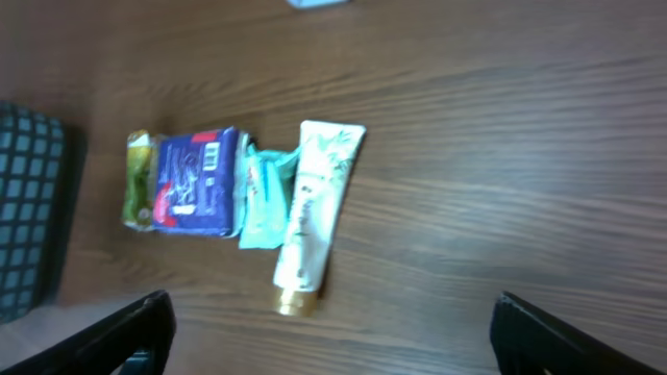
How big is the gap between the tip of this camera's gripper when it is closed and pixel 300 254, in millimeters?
254

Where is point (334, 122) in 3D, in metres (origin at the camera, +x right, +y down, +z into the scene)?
(0.004, -0.076, 0.403)

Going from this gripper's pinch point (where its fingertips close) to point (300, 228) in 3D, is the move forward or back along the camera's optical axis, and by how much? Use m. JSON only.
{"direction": "forward", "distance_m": 0.254}

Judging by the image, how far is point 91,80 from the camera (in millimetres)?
636

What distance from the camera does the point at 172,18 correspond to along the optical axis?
21.83 inches

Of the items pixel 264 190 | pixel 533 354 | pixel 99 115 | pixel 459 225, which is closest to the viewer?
pixel 533 354

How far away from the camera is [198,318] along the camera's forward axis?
46.0 cm

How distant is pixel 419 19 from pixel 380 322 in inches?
13.08

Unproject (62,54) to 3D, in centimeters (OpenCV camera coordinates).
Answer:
(-55.7, -27.2, 69.4)

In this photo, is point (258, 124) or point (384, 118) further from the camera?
point (258, 124)

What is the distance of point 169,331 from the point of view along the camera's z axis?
9.4 cm

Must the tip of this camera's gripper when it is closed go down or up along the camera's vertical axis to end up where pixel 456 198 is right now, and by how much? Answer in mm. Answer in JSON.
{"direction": "up", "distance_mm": 22}

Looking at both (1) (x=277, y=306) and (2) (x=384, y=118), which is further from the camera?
(2) (x=384, y=118)

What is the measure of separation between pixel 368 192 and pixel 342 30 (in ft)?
0.667

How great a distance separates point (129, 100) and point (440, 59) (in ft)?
1.684

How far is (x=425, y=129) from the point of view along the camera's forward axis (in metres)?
0.357

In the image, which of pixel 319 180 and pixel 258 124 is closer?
pixel 319 180

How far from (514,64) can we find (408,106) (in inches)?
4.26

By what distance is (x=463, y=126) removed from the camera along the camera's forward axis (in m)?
0.341

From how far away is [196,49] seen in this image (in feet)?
1.711

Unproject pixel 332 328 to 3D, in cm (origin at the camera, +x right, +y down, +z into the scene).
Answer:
(0.3, 15.9, 37.6)

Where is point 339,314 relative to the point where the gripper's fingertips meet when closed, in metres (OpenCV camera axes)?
(0.010, 0.108, 0.280)

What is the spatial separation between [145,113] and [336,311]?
445 millimetres

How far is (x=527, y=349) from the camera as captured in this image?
3.08 inches

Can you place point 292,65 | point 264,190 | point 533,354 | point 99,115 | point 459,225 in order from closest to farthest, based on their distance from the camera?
point 533,354 < point 459,225 < point 264,190 < point 292,65 < point 99,115

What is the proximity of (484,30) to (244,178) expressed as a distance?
0.310 metres

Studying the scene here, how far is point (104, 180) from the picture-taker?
22.97 inches
